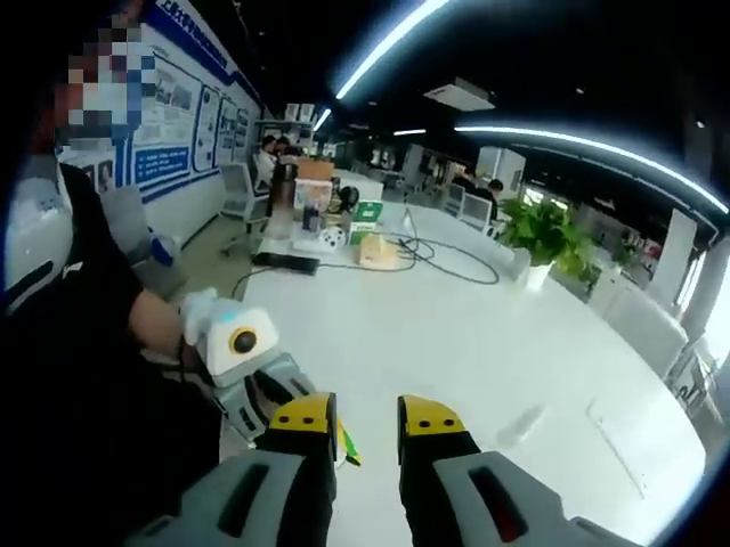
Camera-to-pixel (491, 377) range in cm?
roughly 35 cm
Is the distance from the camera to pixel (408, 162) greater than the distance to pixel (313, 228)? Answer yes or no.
yes
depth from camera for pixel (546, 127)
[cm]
roughly 249 cm
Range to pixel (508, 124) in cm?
roughly 312 cm
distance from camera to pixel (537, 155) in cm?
roughly 381 cm
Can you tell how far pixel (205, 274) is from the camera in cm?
roughly 180 cm
